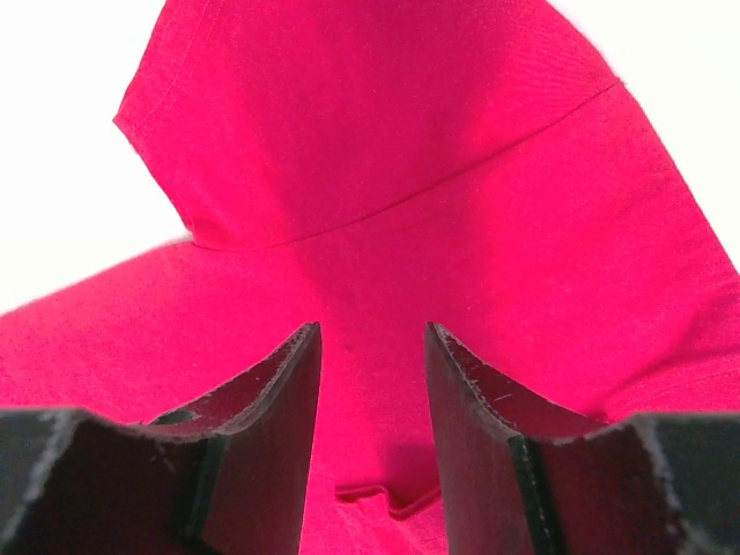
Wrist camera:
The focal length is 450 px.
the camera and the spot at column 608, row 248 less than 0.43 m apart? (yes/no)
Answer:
Yes
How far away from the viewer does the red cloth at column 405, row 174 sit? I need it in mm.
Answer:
Its depth is about 213 mm.
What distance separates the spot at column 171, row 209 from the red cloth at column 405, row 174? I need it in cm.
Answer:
That's roughly 15.1 cm.
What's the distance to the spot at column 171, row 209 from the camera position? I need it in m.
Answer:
Roughly 0.275 m.
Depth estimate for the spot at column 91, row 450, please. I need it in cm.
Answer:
3.6 cm or so.
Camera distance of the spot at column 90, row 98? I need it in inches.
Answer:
Roughly 10.8 in from the viewpoint.
